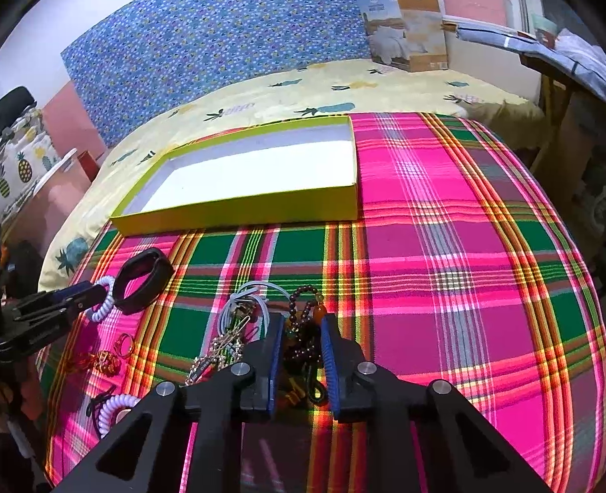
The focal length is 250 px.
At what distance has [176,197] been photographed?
272mm

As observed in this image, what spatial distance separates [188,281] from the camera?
0.592 feet

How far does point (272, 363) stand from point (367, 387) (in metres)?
0.033

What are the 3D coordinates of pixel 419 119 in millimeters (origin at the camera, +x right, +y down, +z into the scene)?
(173, -192, 303)

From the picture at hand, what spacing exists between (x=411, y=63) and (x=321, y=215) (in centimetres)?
129.8

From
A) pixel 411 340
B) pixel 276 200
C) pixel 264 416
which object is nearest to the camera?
pixel 264 416

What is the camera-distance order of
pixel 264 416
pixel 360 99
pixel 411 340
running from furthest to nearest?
pixel 360 99, pixel 411 340, pixel 264 416

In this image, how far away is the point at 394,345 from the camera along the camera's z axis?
0.397 feet

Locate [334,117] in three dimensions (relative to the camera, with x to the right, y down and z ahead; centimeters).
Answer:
(3.7, -15.4, 26.3)

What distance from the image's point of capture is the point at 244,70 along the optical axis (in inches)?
43.09

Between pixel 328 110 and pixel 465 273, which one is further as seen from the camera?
pixel 328 110

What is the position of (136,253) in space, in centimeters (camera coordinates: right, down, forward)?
(-17.8, 0.5, 22.0)

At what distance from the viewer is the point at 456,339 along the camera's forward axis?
11.3 centimetres

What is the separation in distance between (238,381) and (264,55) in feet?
4.936

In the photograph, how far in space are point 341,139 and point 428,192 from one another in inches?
5.24

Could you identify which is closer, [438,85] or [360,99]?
[360,99]

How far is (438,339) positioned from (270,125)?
28.8 centimetres

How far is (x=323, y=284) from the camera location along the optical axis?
0.513 feet

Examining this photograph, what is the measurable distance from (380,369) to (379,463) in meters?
0.037

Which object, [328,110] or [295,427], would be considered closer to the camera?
[295,427]

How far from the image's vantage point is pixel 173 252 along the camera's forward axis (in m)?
0.207

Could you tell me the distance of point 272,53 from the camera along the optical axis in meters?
1.060

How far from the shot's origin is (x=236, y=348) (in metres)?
0.133
